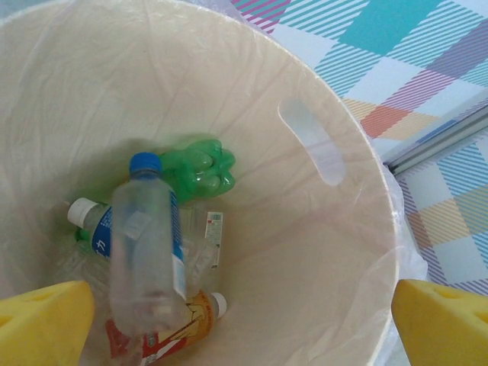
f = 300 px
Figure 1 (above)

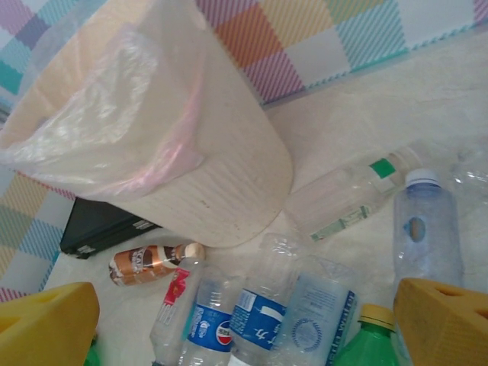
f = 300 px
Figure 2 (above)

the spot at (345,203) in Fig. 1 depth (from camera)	244 mm
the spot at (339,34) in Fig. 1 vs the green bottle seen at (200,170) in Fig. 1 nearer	the green bottle seen at (200,170) in Fig. 1
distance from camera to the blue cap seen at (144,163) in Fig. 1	293 mm
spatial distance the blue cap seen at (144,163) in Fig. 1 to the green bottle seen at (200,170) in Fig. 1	55 mm
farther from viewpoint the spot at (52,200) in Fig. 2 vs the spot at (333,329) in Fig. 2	the spot at (52,200) in Fig. 2
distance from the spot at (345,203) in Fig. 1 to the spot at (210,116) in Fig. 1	156 mm
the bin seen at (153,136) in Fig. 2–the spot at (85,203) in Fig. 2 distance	497 mm
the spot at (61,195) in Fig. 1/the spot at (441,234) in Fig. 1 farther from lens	the spot at (441,234) in Fig. 1
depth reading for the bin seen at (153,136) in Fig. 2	262 mm
